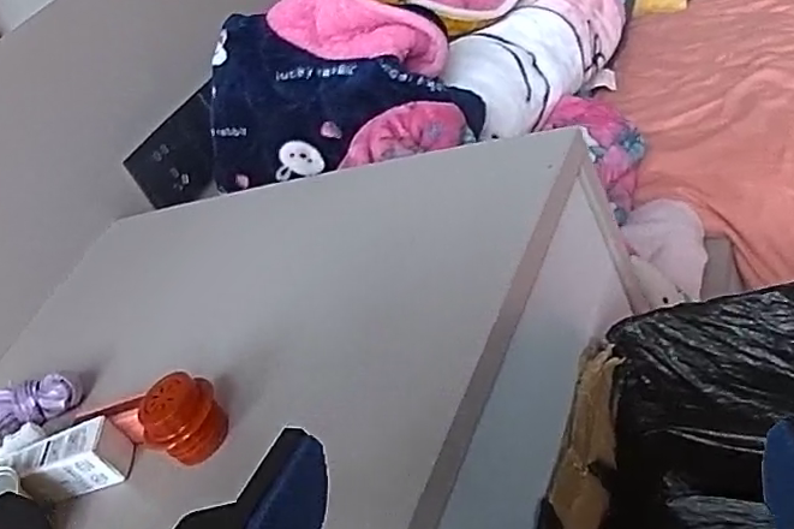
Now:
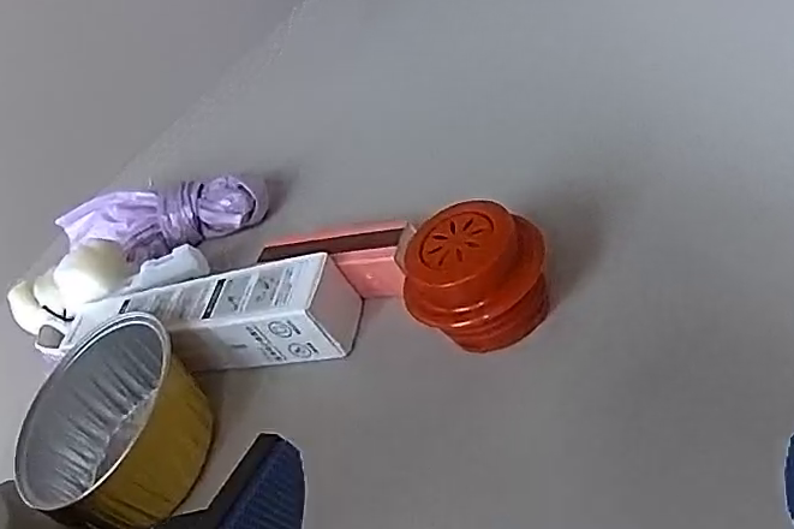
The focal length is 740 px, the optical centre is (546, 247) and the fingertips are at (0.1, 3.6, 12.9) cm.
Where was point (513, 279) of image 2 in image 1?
[195, 415]
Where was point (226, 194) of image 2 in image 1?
[53, 386]
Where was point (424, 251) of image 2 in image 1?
[147, 406]
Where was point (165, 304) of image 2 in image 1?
[18, 461]
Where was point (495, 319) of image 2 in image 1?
[188, 440]
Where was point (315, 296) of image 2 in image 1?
[98, 442]
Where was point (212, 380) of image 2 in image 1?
[53, 509]
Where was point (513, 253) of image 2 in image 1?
[192, 400]
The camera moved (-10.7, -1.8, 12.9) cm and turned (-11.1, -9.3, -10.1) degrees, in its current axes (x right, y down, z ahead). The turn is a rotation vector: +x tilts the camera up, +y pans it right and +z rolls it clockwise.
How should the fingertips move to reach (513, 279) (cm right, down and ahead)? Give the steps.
Same point in image 1: (195, 415)
Lens distortion: too large to triangulate
Estimated depth ≈ 20.7 cm
Right of the camera = (x − centre x) × depth ÷ focal length = (513 − 546) × 20.7 ÷ 740 = -0.9 cm
Down from the camera = (y − centre y) × depth ÷ focal length = (279 − 247) × 20.7 ÷ 740 = 0.9 cm
From the fingertips = (right, down, depth) − fingertips = (-0.9, 0.9, 20.7) − (0.1, 3.6, 12.9) = (-1.0, -2.7, 7.8) cm
If I closed now, would that point be between the fingertips? no
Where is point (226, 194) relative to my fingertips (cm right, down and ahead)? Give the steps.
Same point in image 1: (53, 386)
Lens distortion: too large to triangulate
Estimated depth ≈ 31.0 cm
Right of the camera ≈ -14.4 cm
Down from the camera ≈ -2.4 cm
From the fingertips = (right, down, depth) − fingertips = (-14.4, -2.4, 31.0) − (0.1, 3.6, 12.9) = (-14.5, -6.0, 18.1) cm
If I closed now, would that point be between the fingertips? no
